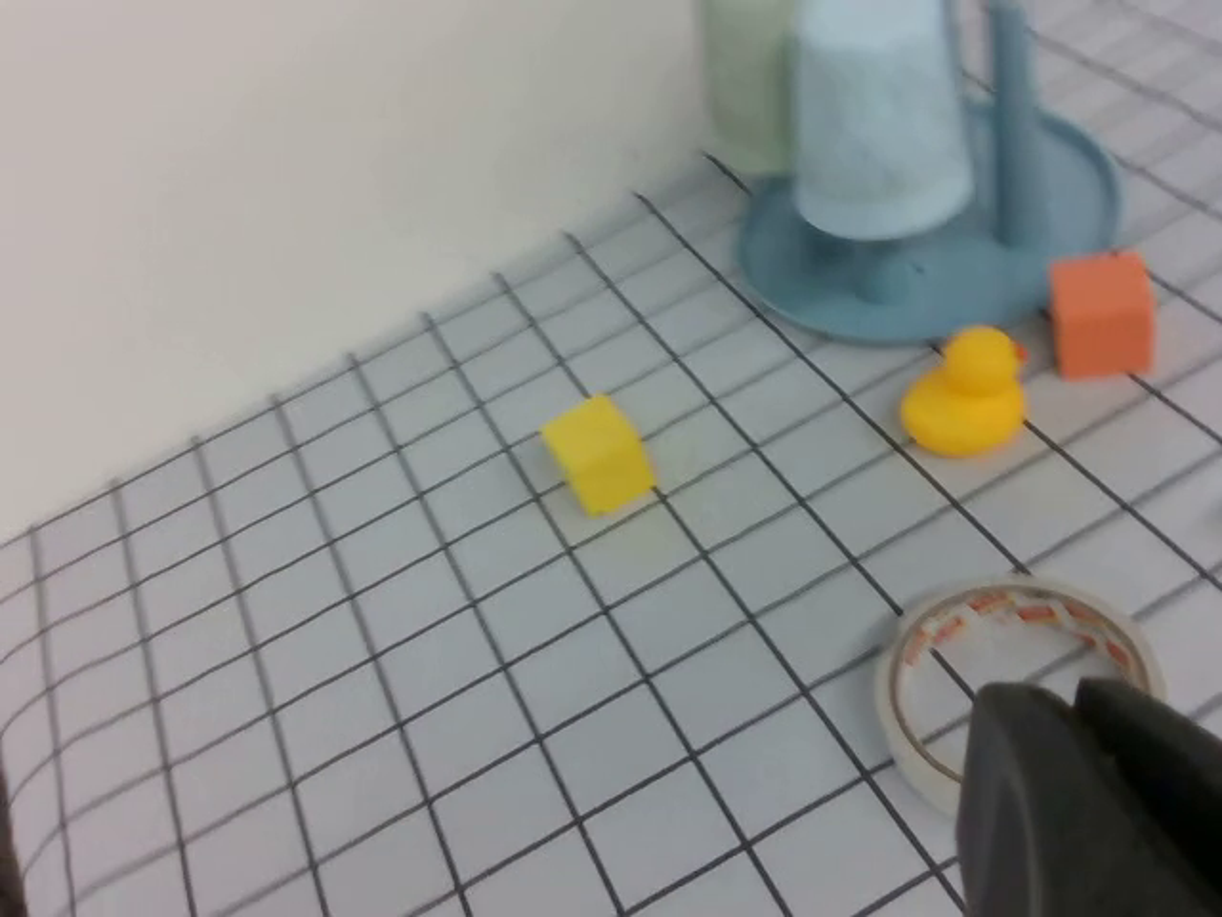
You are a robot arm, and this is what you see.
- If the orange cube at 1100,291 and the yellow cube at 596,444 are sorted by x with reverse=False, which ends up last, the orange cube at 1100,291 or the yellow cube at 596,444?
- the orange cube
- If the frame stays fixed, which way must the picture move to put the tape roll in the centre, right or left?
- left
- Suppose wrapping paper unrolled sideways across the frame reached the yellow cube at 596,444 first and the orange cube at 1100,291 second. Which edge, left or right, did it start at?
- left
